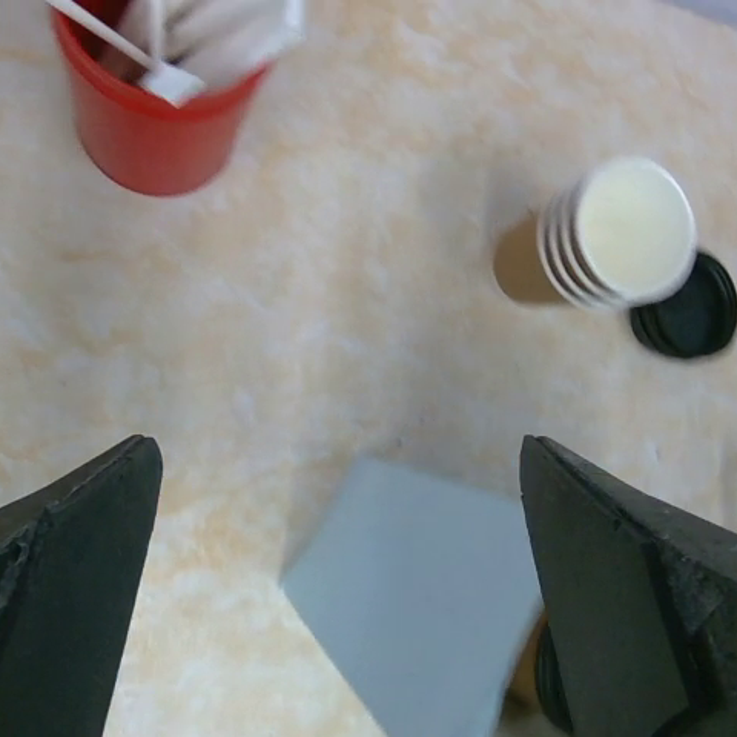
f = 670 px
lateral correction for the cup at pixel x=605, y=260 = right
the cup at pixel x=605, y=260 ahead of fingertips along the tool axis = 9.0 inches
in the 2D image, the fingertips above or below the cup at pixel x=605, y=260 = below
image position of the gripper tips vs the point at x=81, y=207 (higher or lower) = lower
